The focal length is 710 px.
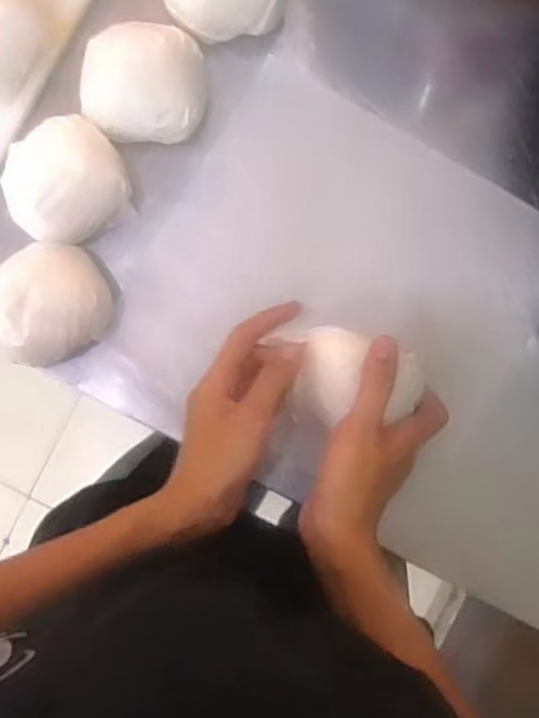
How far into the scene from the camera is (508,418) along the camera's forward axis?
534 millimetres

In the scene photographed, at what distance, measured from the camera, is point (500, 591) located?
52.1cm

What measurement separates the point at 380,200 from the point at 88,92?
0.218 metres

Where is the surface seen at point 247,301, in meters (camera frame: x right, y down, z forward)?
(-0.017, -0.041, 0.509)

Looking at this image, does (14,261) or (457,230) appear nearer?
(14,261)

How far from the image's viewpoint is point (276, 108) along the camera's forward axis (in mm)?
504

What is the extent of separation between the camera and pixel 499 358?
0.531 metres

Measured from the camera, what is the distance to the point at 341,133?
0.506 metres

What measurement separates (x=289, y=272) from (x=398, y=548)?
0.215 m

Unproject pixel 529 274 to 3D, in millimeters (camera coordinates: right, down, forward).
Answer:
(185, -61, 518)

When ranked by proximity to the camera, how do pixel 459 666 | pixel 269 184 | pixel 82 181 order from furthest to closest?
pixel 459 666 > pixel 269 184 > pixel 82 181

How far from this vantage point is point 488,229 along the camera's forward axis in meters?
0.513

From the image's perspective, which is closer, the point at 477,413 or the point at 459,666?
the point at 477,413

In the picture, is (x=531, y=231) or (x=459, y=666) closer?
(x=531, y=231)

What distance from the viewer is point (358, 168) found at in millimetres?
508

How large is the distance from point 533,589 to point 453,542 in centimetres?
6.2

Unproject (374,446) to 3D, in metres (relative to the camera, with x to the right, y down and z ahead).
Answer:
(0.060, 0.051, 0.418)

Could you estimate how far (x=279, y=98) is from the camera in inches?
19.83

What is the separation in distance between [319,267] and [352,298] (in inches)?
1.27

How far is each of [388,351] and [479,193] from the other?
0.159 meters

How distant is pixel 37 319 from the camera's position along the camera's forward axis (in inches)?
17.81

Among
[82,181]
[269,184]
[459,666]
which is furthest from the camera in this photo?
[459,666]

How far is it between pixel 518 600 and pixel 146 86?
1.446 feet
